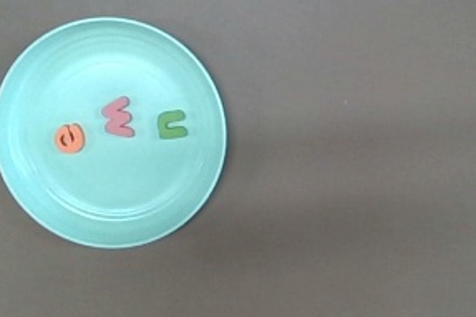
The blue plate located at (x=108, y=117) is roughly 197 mm across.
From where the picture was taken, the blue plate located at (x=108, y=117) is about 558 mm away.
